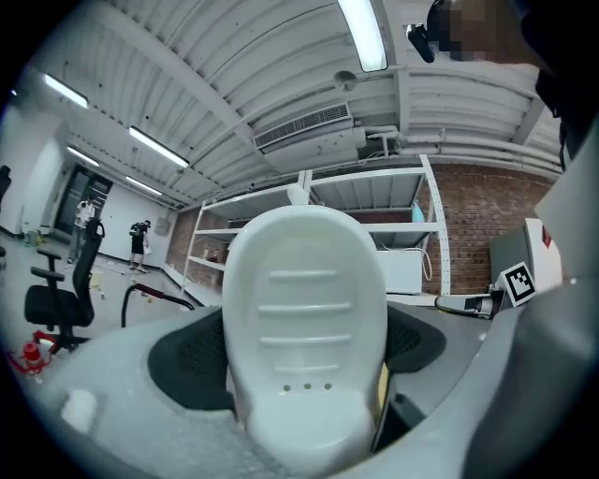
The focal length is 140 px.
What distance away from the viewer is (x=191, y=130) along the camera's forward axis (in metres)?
1.521

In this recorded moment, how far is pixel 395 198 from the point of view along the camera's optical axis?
113.1 cm

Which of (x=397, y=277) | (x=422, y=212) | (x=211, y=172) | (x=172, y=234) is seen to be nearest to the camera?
(x=397, y=277)

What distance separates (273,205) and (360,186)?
966 millimetres

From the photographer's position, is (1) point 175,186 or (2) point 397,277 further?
(1) point 175,186

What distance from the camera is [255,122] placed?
1495mm

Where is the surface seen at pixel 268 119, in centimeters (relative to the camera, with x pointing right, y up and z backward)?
(-41.2, 146.7, -145.1)

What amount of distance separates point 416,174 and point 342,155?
1.013m

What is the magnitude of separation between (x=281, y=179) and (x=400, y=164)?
5.514 feet

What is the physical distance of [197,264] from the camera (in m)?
2.612

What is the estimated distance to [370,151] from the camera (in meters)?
1.537

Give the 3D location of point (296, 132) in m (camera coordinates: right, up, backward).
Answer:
(-0.051, 1.118, -1.322)

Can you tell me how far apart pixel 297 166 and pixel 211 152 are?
5.293ft

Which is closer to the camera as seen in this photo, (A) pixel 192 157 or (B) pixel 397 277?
(B) pixel 397 277

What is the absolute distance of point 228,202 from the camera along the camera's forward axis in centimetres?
164.3

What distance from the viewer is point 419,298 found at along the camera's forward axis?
1.837 ft

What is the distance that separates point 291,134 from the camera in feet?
4.421

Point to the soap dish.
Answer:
[304,317]
